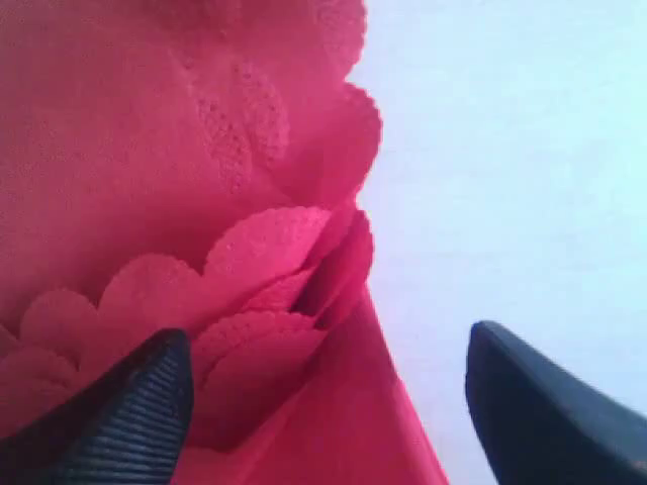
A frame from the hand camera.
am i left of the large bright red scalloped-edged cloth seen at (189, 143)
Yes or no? no
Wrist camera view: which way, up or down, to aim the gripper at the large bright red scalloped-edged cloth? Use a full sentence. Going by the hand-eye camera, the hand must shift toward the large bright red scalloped-edged cloth up.
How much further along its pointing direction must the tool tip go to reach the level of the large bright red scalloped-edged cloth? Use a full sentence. The approach depth from the fingertips to the large bright red scalloped-edged cloth is about 4.6 centimetres.
